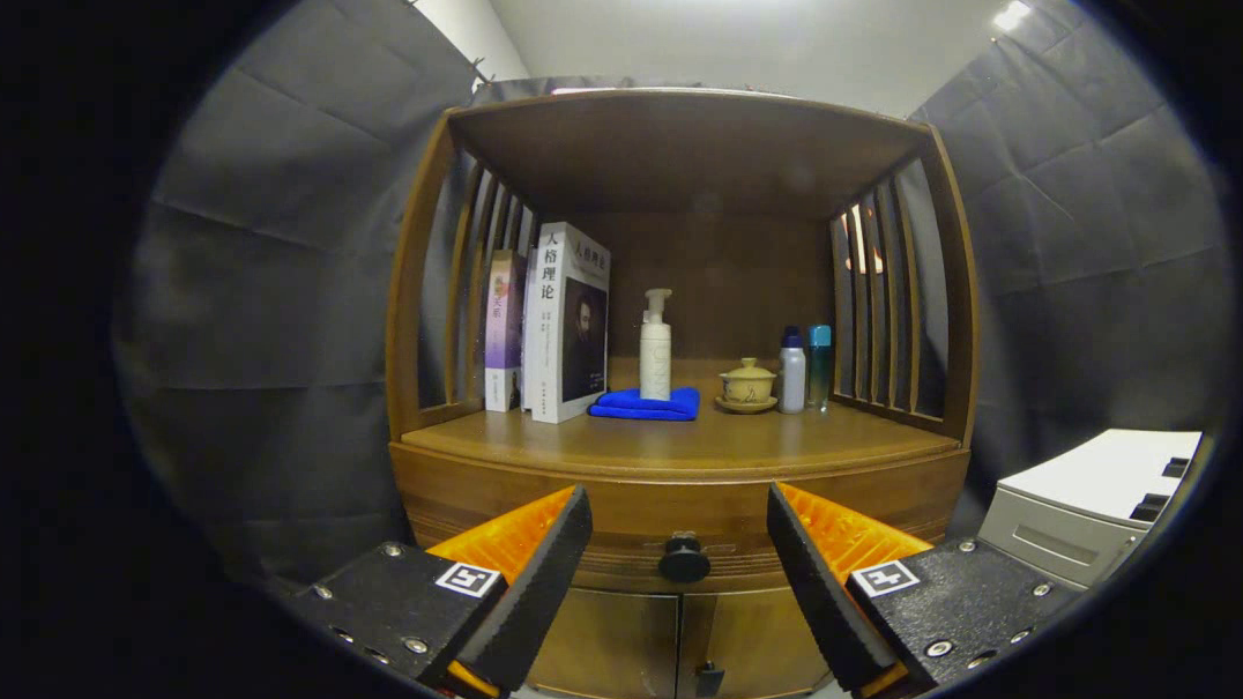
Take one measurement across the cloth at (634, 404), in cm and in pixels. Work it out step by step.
True size ≈ 13.6 cm
Opposite edges: (593, 404), (698, 404)
Size in the image = 698 - 593 = 105 px
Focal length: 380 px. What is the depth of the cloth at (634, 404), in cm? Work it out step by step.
Depth = focal length * true size / size in the image = 380 * 13.6 / 105 = 49.2 cm
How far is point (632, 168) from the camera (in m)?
0.465
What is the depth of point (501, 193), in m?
0.486
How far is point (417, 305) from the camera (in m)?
0.303
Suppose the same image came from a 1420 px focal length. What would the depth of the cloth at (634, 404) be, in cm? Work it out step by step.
Depth = focal length * true size / size in the image = 1420 * 13.6 / 105 = 183.9 cm
